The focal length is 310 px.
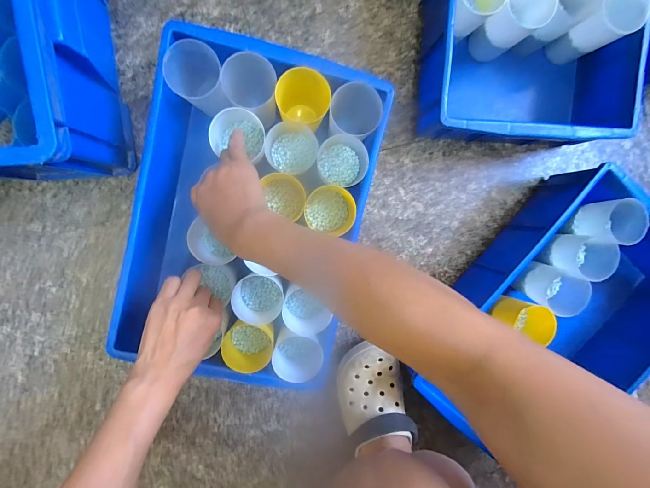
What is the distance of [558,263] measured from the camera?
462mm

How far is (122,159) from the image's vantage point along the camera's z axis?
440 millimetres

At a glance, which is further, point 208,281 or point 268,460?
point 268,460

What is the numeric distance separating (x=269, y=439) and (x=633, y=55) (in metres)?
0.79

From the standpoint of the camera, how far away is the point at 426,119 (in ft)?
1.62

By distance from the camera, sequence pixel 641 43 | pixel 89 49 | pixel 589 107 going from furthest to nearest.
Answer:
pixel 589 107
pixel 641 43
pixel 89 49

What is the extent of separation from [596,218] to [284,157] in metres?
0.45

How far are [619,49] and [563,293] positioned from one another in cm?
35.6

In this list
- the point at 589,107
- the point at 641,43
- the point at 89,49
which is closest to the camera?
the point at 89,49

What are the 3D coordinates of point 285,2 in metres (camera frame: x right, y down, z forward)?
(-0.060, -0.362, 0.468)

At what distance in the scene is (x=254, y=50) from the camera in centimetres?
36.6

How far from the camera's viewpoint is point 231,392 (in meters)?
0.50

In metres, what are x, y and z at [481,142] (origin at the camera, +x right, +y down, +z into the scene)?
(0.255, -0.165, 0.508)

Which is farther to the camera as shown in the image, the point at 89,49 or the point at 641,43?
the point at 641,43

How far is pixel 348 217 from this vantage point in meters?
0.42

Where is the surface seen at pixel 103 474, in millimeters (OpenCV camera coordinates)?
(-181, 188, 254)

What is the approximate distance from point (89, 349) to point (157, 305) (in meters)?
0.25

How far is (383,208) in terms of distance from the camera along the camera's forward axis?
504 mm

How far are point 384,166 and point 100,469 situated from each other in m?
0.48

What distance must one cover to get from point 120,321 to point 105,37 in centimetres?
38.5

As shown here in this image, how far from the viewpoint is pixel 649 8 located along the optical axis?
41.1cm

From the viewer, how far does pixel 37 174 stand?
1.471ft

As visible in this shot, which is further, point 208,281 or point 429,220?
point 429,220
